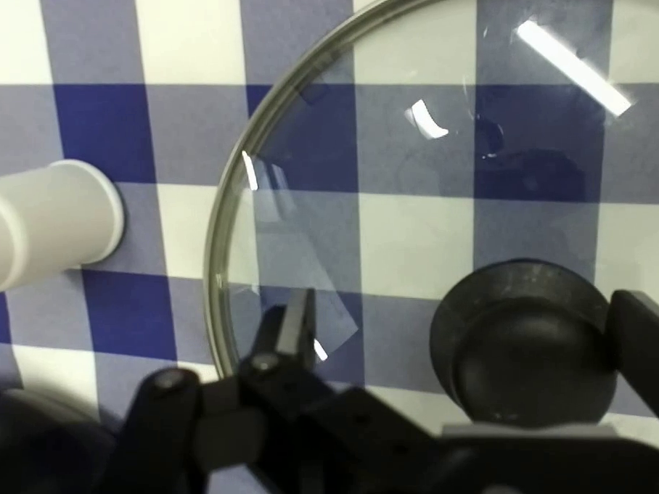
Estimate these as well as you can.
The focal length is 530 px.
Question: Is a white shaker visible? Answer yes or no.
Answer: Yes

